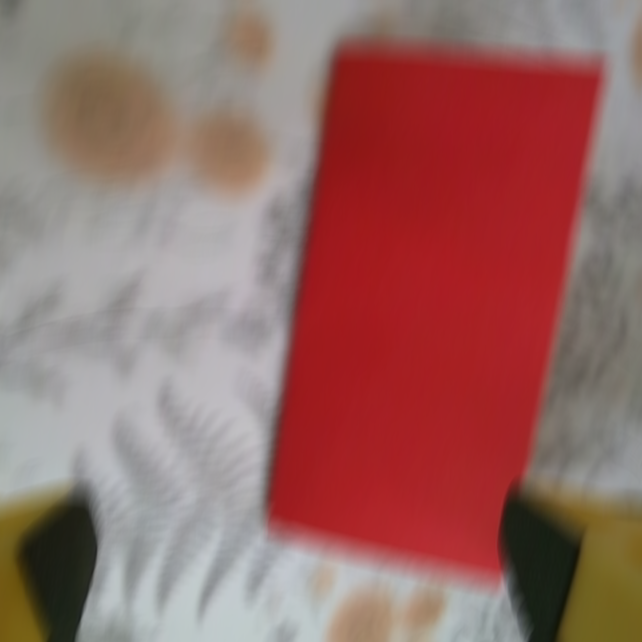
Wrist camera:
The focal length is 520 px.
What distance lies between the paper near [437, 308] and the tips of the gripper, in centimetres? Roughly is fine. It measures 12 cm.
